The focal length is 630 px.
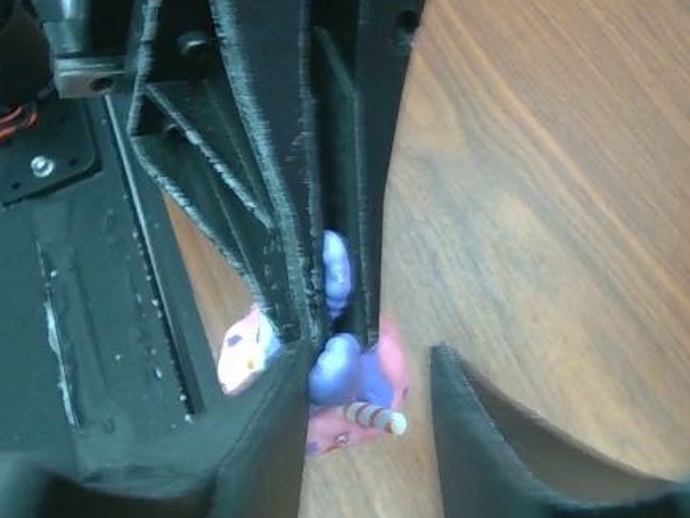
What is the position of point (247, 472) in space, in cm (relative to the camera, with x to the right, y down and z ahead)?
(-1.2, 2.6, 7.6)

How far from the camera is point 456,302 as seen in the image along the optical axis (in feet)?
1.122

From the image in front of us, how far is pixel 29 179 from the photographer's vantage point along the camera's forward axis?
422mm

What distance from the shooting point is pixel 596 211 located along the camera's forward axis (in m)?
0.351

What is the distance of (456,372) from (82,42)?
11.9 centimetres

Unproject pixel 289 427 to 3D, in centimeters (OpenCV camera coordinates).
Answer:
(-1.0, 2.9, 10.8)

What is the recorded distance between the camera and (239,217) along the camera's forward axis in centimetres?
16.5

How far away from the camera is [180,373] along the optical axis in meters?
0.351

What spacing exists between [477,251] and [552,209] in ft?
0.165

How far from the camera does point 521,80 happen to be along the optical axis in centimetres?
40.1

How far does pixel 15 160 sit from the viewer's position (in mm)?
431

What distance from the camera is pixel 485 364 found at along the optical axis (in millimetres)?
324

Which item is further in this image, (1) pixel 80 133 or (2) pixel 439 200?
(1) pixel 80 133

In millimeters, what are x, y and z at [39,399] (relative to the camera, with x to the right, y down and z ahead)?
(-170, 78, 353)

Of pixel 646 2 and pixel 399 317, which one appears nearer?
pixel 399 317

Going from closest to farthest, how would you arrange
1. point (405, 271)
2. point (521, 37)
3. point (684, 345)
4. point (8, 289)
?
1. point (684, 345)
2. point (405, 271)
3. point (8, 289)
4. point (521, 37)

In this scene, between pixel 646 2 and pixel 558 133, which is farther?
pixel 646 2

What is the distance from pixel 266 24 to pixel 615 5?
0.377 metres

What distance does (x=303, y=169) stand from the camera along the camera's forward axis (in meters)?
0.135

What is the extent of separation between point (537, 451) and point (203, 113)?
11.3 centimetres

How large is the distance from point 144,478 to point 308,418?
8.2 centimetres

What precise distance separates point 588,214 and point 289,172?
264mm

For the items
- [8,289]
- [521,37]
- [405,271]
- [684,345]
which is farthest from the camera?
[521,37]
